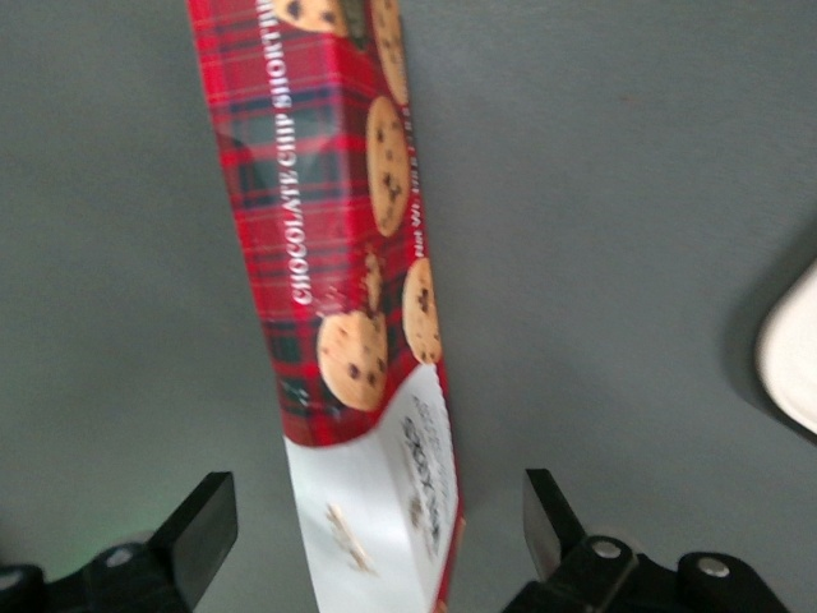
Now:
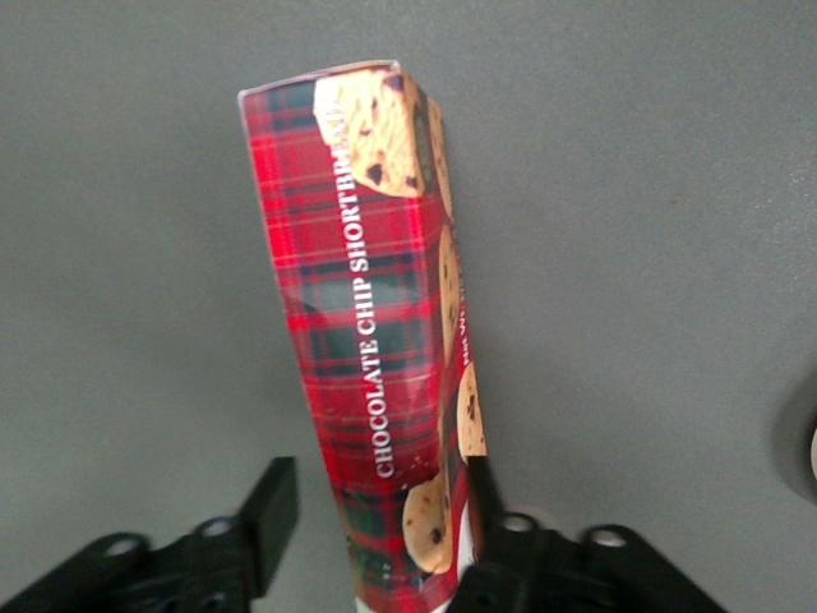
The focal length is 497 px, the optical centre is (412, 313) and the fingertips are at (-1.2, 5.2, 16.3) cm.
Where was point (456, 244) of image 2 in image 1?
[409, 134]
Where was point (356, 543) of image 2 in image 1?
[279, 373]
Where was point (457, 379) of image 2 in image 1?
[406, 264]
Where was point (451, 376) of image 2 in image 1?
[396, 254]
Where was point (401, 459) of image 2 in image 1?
[317, 287]
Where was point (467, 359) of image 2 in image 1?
[421, 253]
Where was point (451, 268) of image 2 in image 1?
[392, 143]
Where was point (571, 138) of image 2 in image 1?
[525, 34]
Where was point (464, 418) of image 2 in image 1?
[413, 304]
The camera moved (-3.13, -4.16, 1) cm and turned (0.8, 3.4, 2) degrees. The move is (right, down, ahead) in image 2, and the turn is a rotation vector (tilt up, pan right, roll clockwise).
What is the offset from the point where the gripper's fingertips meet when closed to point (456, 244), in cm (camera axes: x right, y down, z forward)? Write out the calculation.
Match in image 1: (409, 134)
Lens distortion: small
Without the rotation = (409, 134) rotated by (-0.8, -3.4, -2) degrees = (373, 142)
Disparity in y = 142 - 244 = -102 px
Pixels from centre = 142 - 313 = -171 px
Depth = (focal length * move down - pixels from centre * move ahead) / disparity = (497 * (-4.16) - (-171) * 1) / (-102) = (-2067.52 - (-171)) / (-102) = -1896.52 / (-102) = 18.6 cm
Right of the camera = (x - centre x) * depth / focal length = (456 - 412) * 18.6 / 497 = 1.6 cm
Down from the camera = (y - centre y) * depth / focal length = (244 - 313) * 18.6 / 497 = -2.6 cm
From the fingertips = (right, down, depth) - fingertips = (1.6, -2.6, 18.6) - (-1.2, 5.2, 16.3) = (2.8, -7.8, 2.3) cm
Would closing now pinch that exact spot? no
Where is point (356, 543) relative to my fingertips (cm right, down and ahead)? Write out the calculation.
Match in image 1: (279, 373)
Lens distortion: small
Without the rotation = (279, 373) rotated by (-0.8, -3.4, -2) degrees = (249, 386)
Disparity in y = 386 - 543 = -157 px
Pixels from centre = 386 - 313 = 73 px
Depth = (focal length * move down - pixels from centre * move ahead) / disparity = (497 * (-4.16) - 73 * 1) / (-157) = (-2067.52 - 73) / (-157) = -2140.52 / (-157) = 13.6 cm
Right of the camera = (x - centre x) * depth / focal length = (356 - 412) * 13.6 / 497 = -1.5 cm
Down from the camera = (y - centre y) * depth / focal length = (543 - 313) * 13.6 / 497 = 6.3 cm
From the fingertips = (right, down, depth) - fingertips = (-1.5, 6.3, 13.6) - (-1.2, 5.2, 16.3) = (-0.3, 1.1, -2.7) cm
Would closing now pinch that exact spot? maybe
